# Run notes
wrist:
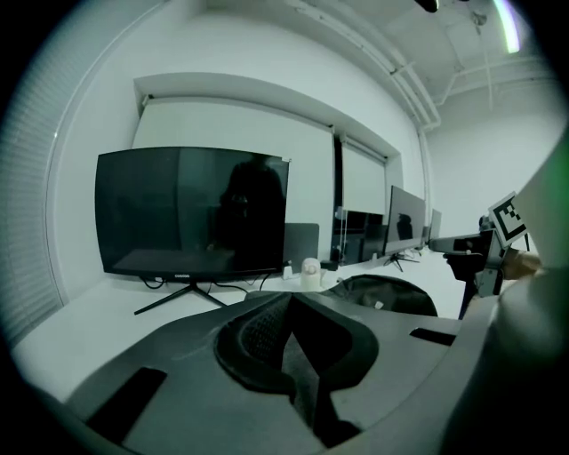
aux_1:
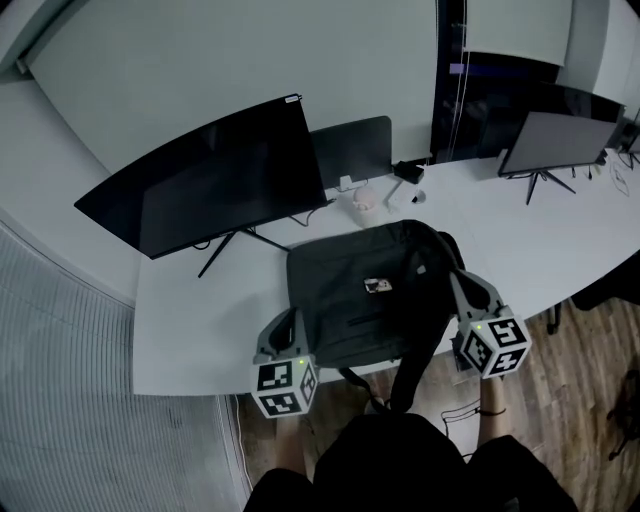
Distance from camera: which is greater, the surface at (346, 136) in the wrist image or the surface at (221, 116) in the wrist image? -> surface at (346, 136) in the wrist image
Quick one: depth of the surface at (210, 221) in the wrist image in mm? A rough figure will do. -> 326
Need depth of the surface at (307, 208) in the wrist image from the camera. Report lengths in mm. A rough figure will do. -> 807
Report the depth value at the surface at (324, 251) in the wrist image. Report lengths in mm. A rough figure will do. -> 881
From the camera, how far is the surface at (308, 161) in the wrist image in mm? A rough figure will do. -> 789
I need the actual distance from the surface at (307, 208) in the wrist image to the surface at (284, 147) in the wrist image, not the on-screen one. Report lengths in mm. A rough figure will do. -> 393
